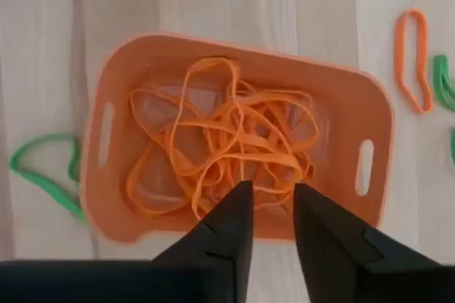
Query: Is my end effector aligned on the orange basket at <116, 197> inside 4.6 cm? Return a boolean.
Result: False
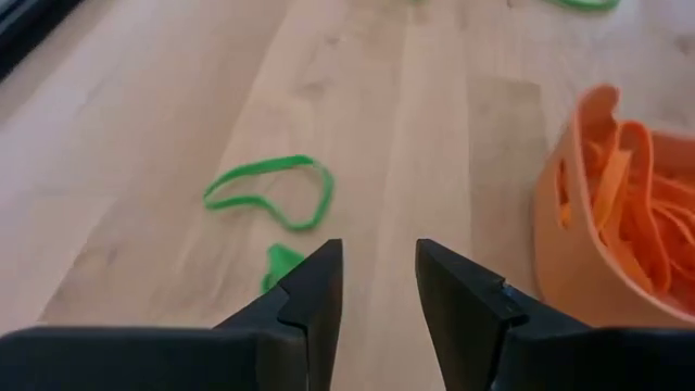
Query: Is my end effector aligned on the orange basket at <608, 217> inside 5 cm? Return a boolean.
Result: False
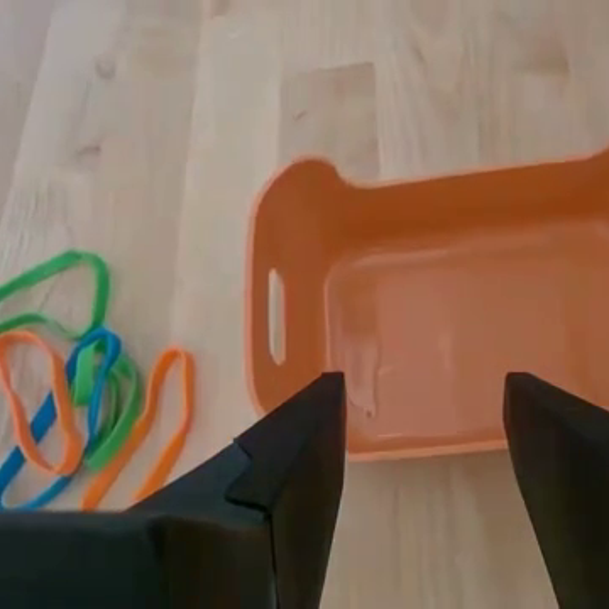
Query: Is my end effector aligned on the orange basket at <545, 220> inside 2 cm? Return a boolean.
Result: False
